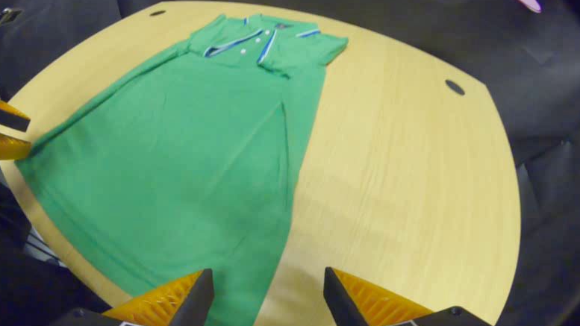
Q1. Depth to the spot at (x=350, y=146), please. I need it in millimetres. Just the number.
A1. 263

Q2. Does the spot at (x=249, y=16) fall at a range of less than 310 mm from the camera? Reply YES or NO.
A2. NO

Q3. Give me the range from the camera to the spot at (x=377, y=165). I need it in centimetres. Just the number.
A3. 25.1

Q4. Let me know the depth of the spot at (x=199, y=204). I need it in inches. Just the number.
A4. 7.8

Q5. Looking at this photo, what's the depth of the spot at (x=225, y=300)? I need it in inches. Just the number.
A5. 6.0

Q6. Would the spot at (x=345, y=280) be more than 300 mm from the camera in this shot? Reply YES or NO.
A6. NO

